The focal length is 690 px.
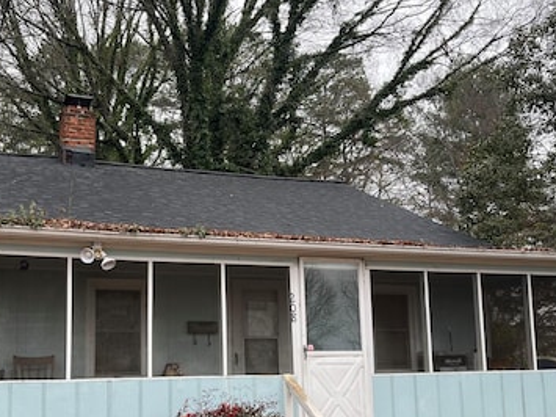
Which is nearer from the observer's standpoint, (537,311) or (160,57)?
(537,311)

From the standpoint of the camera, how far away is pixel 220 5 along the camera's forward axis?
1942 centimetres

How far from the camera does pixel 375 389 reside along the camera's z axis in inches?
314

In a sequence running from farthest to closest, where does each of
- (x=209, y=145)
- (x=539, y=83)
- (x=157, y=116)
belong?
(x=157, y=116) > (x=209, y=145) > (x=539, y=83)

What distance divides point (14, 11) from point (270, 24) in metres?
7.19

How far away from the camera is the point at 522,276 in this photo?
9.09 meters

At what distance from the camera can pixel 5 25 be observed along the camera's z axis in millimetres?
18765

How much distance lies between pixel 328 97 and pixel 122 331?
15247mm

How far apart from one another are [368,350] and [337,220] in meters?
2.86

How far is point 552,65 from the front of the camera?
1329cm

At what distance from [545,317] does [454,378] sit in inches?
69.5

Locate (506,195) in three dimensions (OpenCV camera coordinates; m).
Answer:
(4.44, -0.23, 13.94)

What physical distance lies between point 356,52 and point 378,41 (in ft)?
2.29

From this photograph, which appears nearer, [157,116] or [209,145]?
[209,145]

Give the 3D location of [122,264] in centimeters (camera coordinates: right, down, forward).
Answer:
(-187, 67, 817)

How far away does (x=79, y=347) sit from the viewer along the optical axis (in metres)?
8.45

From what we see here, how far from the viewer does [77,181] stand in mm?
10164

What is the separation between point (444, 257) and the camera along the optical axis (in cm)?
847

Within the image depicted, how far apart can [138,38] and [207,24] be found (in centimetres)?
435

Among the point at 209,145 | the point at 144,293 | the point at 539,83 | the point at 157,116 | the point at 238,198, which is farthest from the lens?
the point at 157,116

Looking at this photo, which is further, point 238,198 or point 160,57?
point 160,57

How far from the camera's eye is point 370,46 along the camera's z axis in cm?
2135

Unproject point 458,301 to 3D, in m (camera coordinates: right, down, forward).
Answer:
(2.68, 1.40, 10.45)
